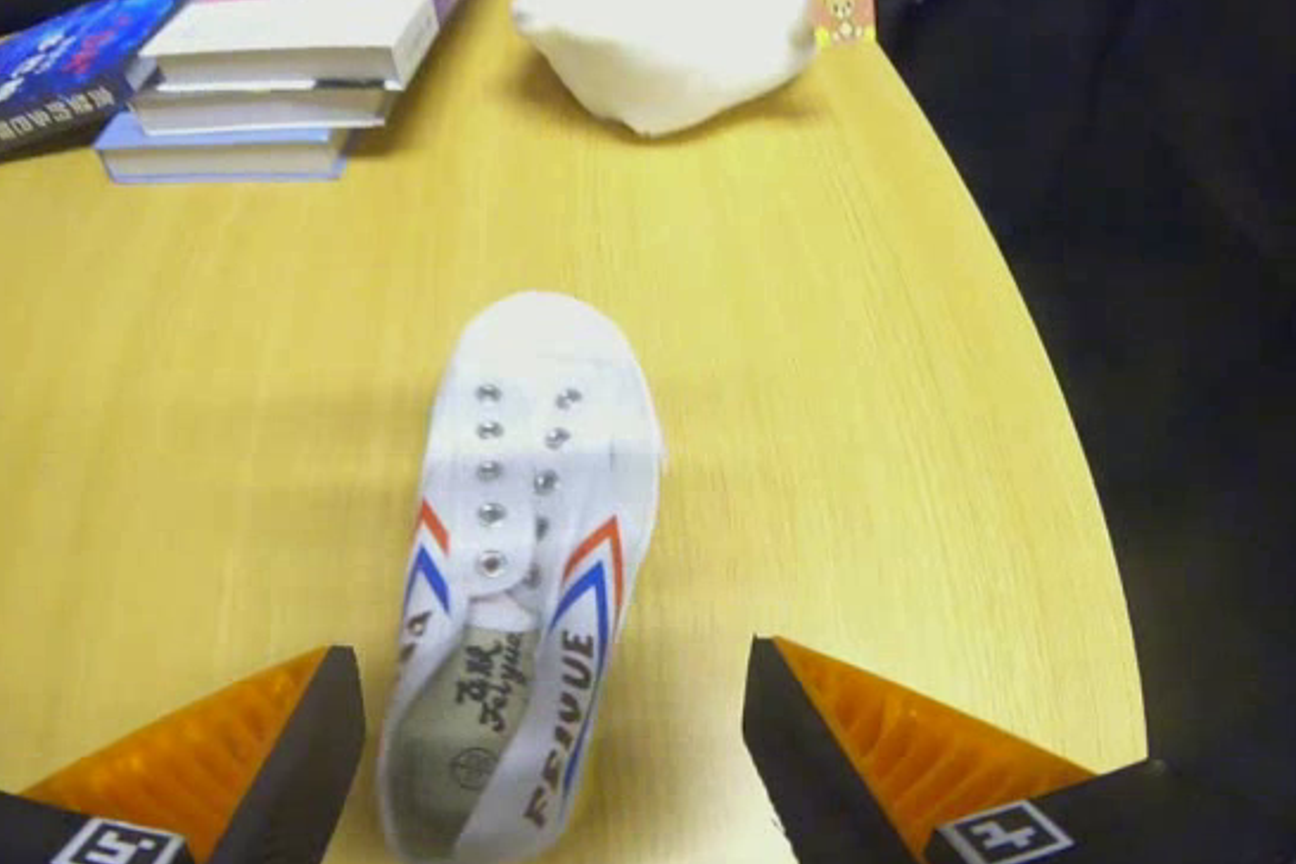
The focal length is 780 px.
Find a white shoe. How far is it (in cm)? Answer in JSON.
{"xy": [518, 582], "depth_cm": 22.8}
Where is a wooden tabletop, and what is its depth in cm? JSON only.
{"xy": [157, 418], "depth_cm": 33.3}
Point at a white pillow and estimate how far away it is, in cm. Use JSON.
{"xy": [670, 17], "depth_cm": 36.3}
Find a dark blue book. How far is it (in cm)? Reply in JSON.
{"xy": [51, 72], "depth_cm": 43.7}
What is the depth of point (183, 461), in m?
0.319
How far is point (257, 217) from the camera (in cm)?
41.2
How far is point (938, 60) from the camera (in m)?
0.816
